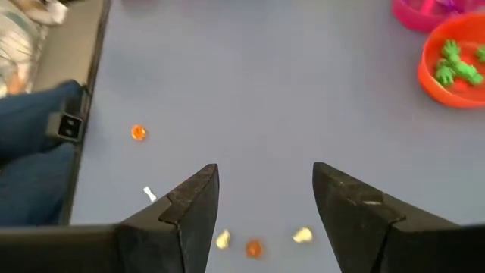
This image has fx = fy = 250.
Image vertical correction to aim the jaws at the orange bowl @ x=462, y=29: up
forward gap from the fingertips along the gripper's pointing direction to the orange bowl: 9.7 in
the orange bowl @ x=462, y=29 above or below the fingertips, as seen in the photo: above
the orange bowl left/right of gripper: right
